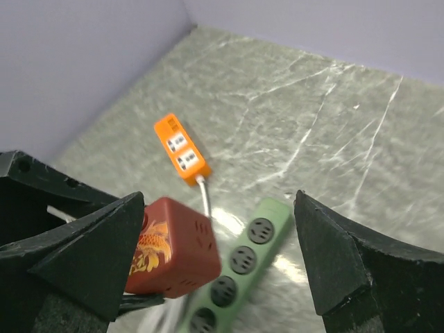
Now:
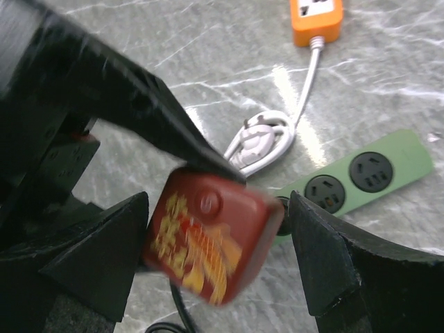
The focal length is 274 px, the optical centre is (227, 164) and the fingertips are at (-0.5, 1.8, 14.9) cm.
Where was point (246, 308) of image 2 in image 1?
out of view
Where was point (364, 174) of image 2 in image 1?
[257, 234]
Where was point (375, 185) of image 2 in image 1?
[266, 237]
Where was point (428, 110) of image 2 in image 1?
[276, 183]
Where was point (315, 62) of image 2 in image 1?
[204, 189]
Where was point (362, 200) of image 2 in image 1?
[265, 250]
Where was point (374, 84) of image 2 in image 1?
[242, 185]
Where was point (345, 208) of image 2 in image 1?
[258, 261]
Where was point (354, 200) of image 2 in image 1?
[261, 253]
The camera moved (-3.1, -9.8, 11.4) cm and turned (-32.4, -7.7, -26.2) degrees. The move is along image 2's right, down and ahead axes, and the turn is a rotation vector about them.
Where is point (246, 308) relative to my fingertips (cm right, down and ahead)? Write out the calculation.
In image 1: out of view, so can't triangulate
Depth ≈ 28.4 cm
Right of the camera = (x - centre x) × depth / focal length = (246 - 227) × 28.4 / 274 = 2.0 cm
Down from the camera = (y - centre y) × depth / focal length = (308 - 164) × 28.4 / 274 = 14.9 cm
Offset = (right, down, depth) - fingertips = (2.0, 14.9, 28.4) - (-0.5, 1.8, 14.9) = (2.5, 13.1, 13.5) cm
Between the fingers? no
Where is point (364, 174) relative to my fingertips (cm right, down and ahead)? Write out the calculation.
In image 1: (257, 234)
Lens distortion: small
Without the rotation = (257, 234) rotated by (32.4, 7.7, 26.2) degrees = (296, 95)
Shift in y = 95 - 174 = -79 px
Pixels from centre = 95 - 164 = -69 px
Depth = (focal length × move down - pixels from centre × move ahead) / shift = (274 × (-9.8) - (-69) × 11.4) / (-79) = (-2685.2 - (-786.6)) / (-79) = -1898.6 / (-79) = 24.0 cm
Right of the camera ≈ 12.1 cm
Down from the camera ≈ 0.8 cm
Offset = (right, down, depth) - fingertips = (12.1, 0.8, 24.0) - (-0.5, 1.8, 14.9) = (12.6, -1.0, 9.1) cm
Between the fingers? no
